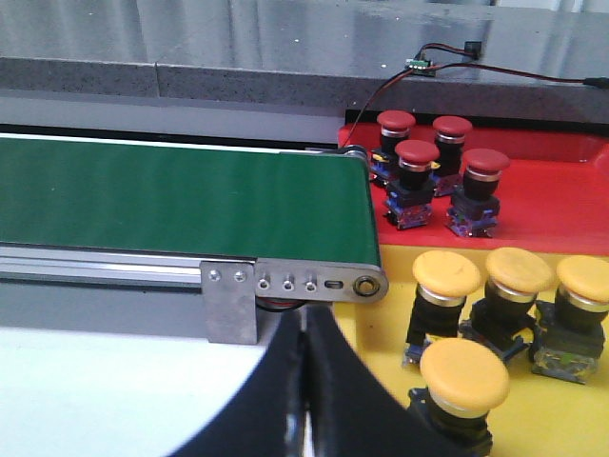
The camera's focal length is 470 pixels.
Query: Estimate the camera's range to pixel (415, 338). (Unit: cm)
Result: 28.9 cm
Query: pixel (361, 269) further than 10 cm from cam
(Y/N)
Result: Y
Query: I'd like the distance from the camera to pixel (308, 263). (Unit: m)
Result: 0.283 m
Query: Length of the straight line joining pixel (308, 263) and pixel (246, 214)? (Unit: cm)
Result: 6.8 cm
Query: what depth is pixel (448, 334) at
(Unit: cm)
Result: 28.1 cm
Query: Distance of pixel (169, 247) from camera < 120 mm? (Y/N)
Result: N
